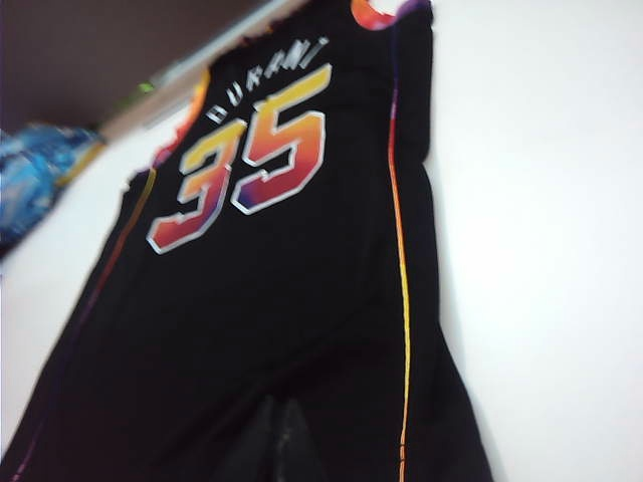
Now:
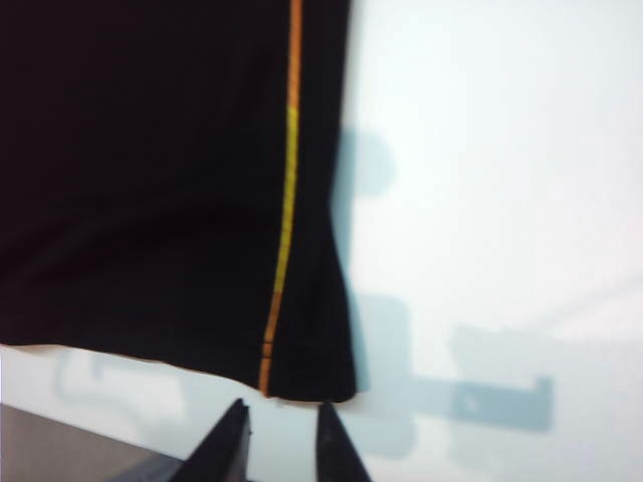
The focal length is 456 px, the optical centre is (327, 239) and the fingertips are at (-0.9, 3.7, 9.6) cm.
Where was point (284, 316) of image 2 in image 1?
[411, 418]
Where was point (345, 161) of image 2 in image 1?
[447, 292]
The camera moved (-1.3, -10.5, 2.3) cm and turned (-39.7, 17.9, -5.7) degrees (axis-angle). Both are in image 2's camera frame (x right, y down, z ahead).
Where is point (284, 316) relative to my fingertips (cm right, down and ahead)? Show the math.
Match in image 1: (411, 418)
Lens distortion: small
Without the rotation = (411, 418) rotated by (39.7, -17.9, 5.7) degrees = (260, 86)
Shift in y = 86 − 316 = -230 px
Pixels from centre = 86 − 239 = -153 px
Depth = (focal length × move down − pixels from centre × move ahead) / shift = (456 × (-10.5) − (-153) × 2.3) / (-230) = (-4788 − (-351.9)) / (-230) = -4436.1 / (-230) = 19.3 cm
Right of the camera = (x − centre x) × depth / focal length = (284 − 327) × 19.3 / 456 = -1.8 cm
Down from the camera = (y − centre y) × depth / focal length = (316 − 239) × 19.3 / 456 = 3.3 cm
Offset = (right, down, depth) − fingertips = (-1.8, 3.3, 19.3) − (-0.9, 3.7, 9.6) = (-0.9, -0.4, 9.7) cm
Between the fingers? no
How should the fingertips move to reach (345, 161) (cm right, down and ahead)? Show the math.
Match in image 1: (447, 292)
Lens distortion: small
Without the rotation = (447, 292) rotated by (39.7, -17.9, 5.7) degrees = (315, -49)
Shift in y = -49 − 161 = -210 px
Pixels from centre = -49 − 239 = -288 px
Depth = (focal length × move down − pixels from centre × move ahead) / shift = (456 × (-10.5) − (-288) × 2.3) / (-210) = (-4788 − (-662.4)) / (-210) = -4125.6 / (-210) = 19.6 cm
Right of the camera = (x − centre x) × depth / focal length = (345 − 327) × 19.6 / 456 = 0.8 cm
Down from the camera = (y − centre y) × depth / focal length = (161 − 239) × 19.6 / 456 = -3.4 cm
Offset = (right, down, depth) − fingertips = (0.8, -3.4, 19.6) − (-0.9, 3.7, 9.6) = (1.7, -7.1, 10.0) cm
Between the fingers? no
